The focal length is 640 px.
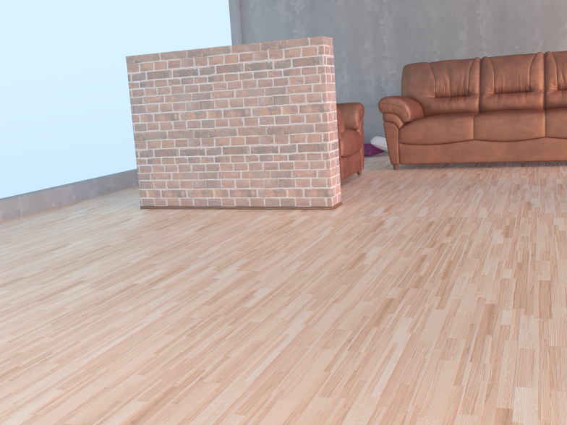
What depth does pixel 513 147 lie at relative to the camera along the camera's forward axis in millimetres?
5338

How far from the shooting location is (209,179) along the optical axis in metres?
4.27

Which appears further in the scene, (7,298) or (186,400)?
(7,298)

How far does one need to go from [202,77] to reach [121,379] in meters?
2.77

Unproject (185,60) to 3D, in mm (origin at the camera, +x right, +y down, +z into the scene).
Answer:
(-642, -997, 4171)

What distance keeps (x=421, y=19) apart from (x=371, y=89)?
3.09 ft

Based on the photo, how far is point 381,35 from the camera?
726 centimetres

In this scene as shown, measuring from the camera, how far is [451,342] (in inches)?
71.4

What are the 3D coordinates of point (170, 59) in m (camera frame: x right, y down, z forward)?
(-0.75, -1.01, 4.21)

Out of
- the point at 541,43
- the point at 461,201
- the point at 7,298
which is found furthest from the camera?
the point at 541,43

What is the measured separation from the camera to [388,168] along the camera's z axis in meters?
5.88

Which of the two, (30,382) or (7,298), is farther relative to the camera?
(7,298)

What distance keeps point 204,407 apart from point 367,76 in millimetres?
6334

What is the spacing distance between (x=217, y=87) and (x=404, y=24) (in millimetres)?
3745

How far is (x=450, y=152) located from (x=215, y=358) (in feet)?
13.7

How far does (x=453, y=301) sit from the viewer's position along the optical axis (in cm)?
216

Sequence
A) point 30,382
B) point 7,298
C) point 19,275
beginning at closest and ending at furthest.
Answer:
point 30,382, point 7,298, point 19,275

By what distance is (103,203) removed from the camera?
193 inches

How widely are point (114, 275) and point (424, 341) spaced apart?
1476mm

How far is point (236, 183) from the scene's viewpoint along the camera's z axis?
4.20 m

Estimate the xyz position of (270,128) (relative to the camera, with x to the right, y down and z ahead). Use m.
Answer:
(-0.08, -0.53, 4.04)

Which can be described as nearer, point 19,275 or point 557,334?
point 557,334

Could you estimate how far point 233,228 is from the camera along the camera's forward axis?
3627 mm
